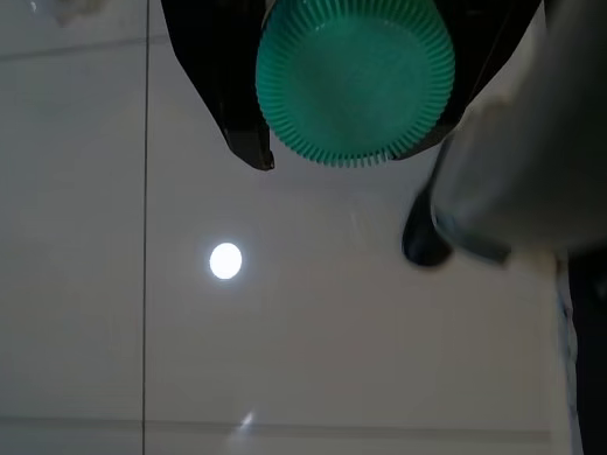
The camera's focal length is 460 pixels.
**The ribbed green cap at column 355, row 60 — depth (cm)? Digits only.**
6.8

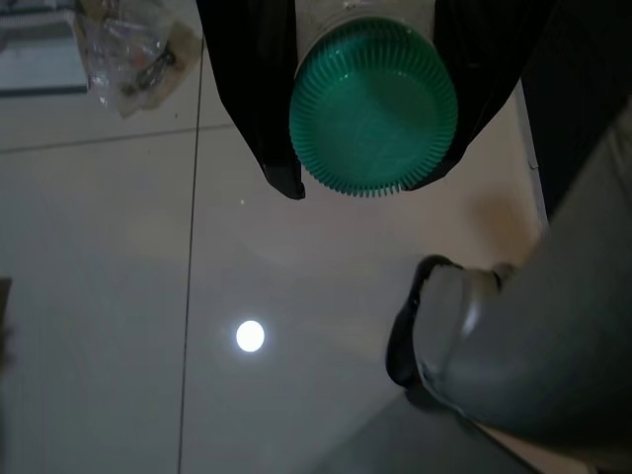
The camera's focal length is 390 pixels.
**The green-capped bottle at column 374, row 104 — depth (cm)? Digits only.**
6.7

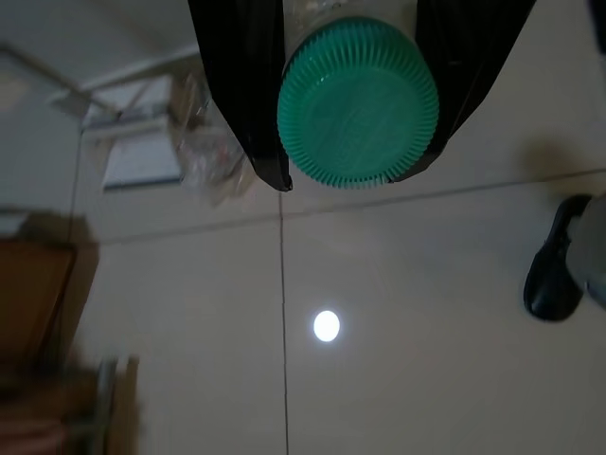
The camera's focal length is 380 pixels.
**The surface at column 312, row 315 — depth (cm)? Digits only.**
63.5

